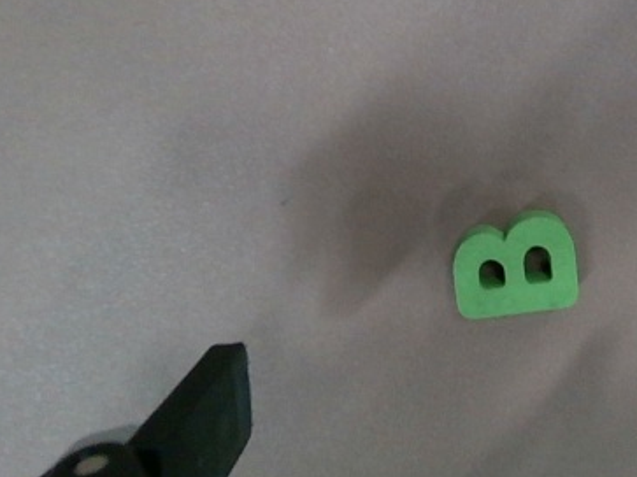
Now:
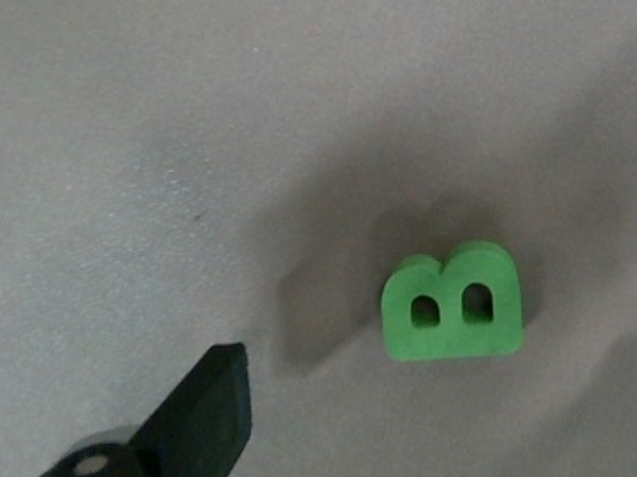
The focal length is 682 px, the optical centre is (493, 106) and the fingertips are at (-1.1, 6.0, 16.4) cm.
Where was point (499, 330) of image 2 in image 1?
[557, 287]
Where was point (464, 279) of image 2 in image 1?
[524, 244]
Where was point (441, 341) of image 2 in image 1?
[507, 300]
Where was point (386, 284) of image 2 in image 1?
[457, 252]
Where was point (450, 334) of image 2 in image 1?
[514, 292]
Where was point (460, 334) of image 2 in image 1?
[524, 292]
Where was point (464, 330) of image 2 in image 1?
[527, 289]
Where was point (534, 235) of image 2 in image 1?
[572, 199]
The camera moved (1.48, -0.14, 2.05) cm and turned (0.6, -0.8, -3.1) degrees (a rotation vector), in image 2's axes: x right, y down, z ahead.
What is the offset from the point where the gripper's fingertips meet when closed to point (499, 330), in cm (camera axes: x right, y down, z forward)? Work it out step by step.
Same point in image 1: (557, 287)
Lens distortion: small
Corrected for the turn = (557, 287) rotated by (-0.6, 0.8, 3.1) degrees = (557, 298)
Parallax in x = 557 − 499 = 58 px
Pixels from centre = 557 − 493 = 64 px
Depth = (focal length × move right − pixels from centre × move ahead) / parallax = (682 × 1.48 − 64 × 2.05) / 58 = (1009.36 − 131.2) / 58 = 878.16 / 58 = 15.1 cm
Right of the camera = (x − centre x) × depth / focal length = (499 − 493) × 15.1 / 682 = 0.1 cm
Down from the camera = (y − centre y) × depth / focal length = (330 − 106) × 15.1 / 682 = 5.0 cm
Offset = (right, down, depth) − fingertips = (0.1, 5.0, 15.1) − (-1.1, 6.0, 16.4) = (1.2, -1.0, -1.3) cm
Between the fingers? maybe
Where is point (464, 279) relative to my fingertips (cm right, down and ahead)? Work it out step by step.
Same point in image 1: (524, 244)
Lens distortion: small
Corrected for the turn = (524, 244) rotated by (-0.6, 0.8, 3.1) degrees = (526, 253)
Parallax in x = 526 − 464 = 62 px
Pixels from centre = 526 − 493 = 33 px
Depth = (focal length × move right − pixels from centre × move ahead) / parallax = (682 × 1.48 − 33 × 2.05) / 62 = (1009.36 − 67.65) / 62 = 941.71 / 62 = 15.2 cm
Right of the camera = (x − centre x) × depth / focal length = (464 − 493) × 15.2 / 682 = -0.6 cm
Down from the camera = (y − centre y) × depth / focal length = (279 − 106) × 15.2 / 682 = 3.9 cm
Offset = (right, down, depth) − fingertips = (-0.6, 3.9, 15.2) − (-1.1, 6.0, 16.4) = (0.5, -2.1, -1.2) cm
Between the fingers? no
